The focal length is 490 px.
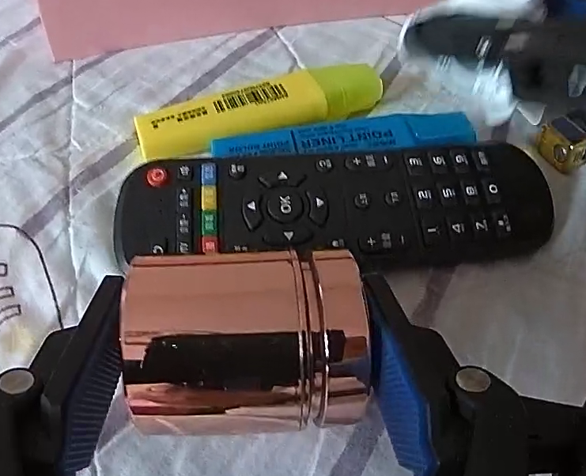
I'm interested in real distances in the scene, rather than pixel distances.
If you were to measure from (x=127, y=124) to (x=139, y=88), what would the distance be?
0.025 metres

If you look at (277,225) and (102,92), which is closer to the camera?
(277,225)

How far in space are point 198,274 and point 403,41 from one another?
14.0 centimetres

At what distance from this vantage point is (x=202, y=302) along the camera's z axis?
0.095 m

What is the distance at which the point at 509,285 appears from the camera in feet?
0.498

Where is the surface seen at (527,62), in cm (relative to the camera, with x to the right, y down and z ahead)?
(6.6, -4.5, 11.6)

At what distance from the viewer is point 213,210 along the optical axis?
0.489ft

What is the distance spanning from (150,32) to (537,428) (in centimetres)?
23.4

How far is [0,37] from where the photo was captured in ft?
0.752

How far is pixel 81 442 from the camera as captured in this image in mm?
73

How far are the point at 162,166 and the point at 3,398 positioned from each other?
0.338 feet

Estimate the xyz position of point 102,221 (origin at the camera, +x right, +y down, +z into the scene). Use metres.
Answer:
(-0.065, -0.005, 0.158)

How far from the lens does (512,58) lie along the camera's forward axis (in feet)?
0.391

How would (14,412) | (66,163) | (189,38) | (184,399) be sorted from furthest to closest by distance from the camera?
(189,38) > (66,163) > (184,399) > (14,412)

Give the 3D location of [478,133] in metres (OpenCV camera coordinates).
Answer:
(0.082, -0.043, 0.198)

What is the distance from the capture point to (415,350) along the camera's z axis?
0.089 m

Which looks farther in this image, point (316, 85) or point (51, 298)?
point (316, 85)

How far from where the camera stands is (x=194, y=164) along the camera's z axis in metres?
0.156

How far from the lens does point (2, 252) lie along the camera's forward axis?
5.77 inches

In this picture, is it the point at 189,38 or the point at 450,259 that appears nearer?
the point at 450,259

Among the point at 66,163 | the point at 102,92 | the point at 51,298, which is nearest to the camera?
the point at 51,298

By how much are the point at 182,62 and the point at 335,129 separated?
0.303 feet
